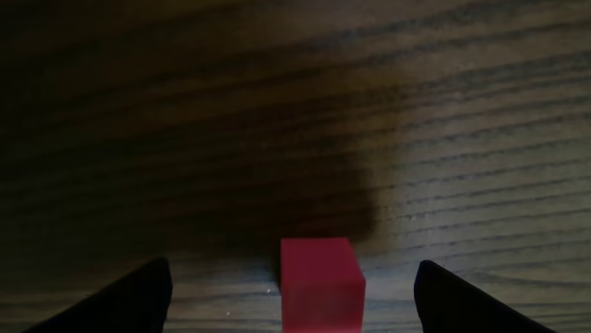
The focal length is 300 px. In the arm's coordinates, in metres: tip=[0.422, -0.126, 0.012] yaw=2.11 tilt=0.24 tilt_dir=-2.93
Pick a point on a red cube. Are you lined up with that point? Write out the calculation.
Red cube: at (322, 281)
Where the gripper would land: (290, 277)
Error right in the image ≈ 0.009 m
Error up in the image ≈ 0.004 m
Image right, in the arm's axes = (cos(yaw), sin(yaw)) = (cos(2.11), sin(2.11)) = (-0.513, 0.858)
Image up, in the arm's axes = (-sin(yaw), cos(yaw)) = (-0.858, -0.513)
Move = error right × image right + error up × image up = 0.009 × (-0.513, 0.858) + 0.004 × (-0.858, -0.513) = (-0.008, 0.006) m
Goal = tip + move = (0.422, -0.126) + (-0.008, 0.006) = (0.414, -0.120) m
Distance to move = √((-0.008)² + 0.006²) = 0.010 m
Lined up (within 0.02 m)? 0.010 < 0.02, so yes
